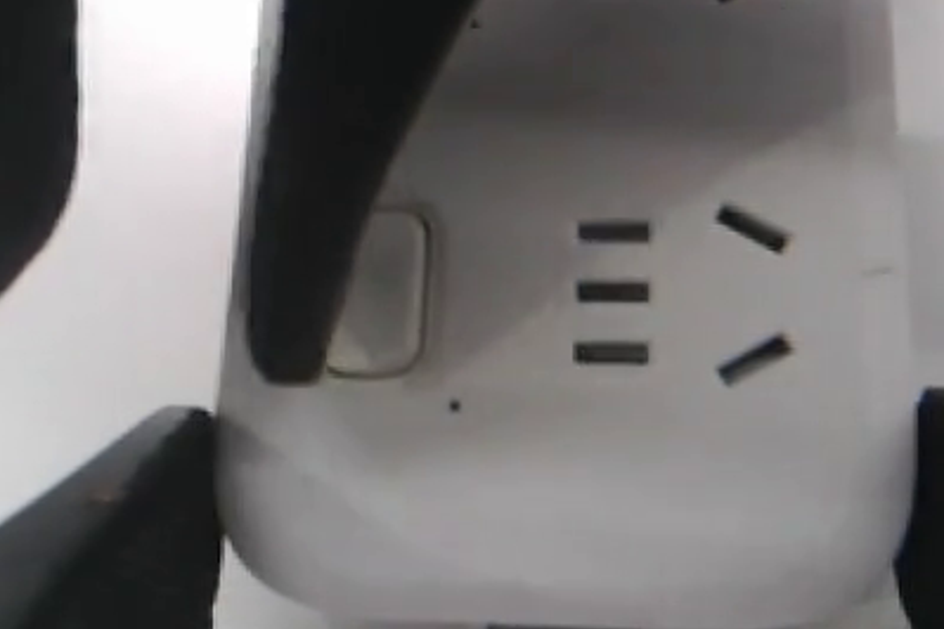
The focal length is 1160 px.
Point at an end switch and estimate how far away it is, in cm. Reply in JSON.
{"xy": [393, 292], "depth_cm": 11.7}
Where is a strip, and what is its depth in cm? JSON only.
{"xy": [578, 490], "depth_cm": 11.0}
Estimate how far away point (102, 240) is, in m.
0.154
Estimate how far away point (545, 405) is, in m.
0.112
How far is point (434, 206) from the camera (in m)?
0.119
